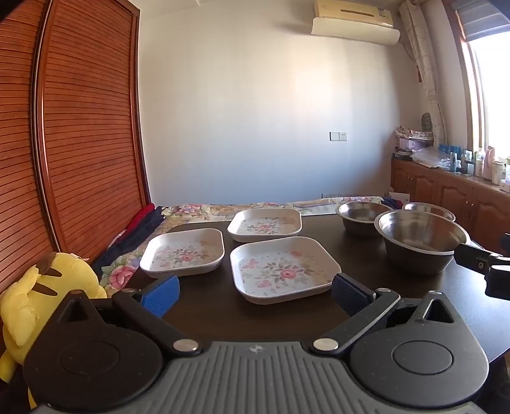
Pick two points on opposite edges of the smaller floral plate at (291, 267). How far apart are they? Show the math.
Physical size ≈ 14.5 cm
Edges: (233, 278), (334, 260)
Size in pixels = sqrt((334 - 233)^2 + (278 - 260)^2) = 103 px
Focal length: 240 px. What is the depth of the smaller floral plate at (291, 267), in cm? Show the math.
Depth = focal length * physical size / size in pixels = 240 * 14.5 / 103 = 33.8 cm
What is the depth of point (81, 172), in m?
0.724
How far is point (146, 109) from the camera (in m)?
1.950
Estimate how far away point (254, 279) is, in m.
0.327
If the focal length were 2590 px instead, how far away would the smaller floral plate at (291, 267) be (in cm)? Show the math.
Depth = focal length * physical size / size in pixels = 2590 * 14.5 / 103 = 364.6 cm
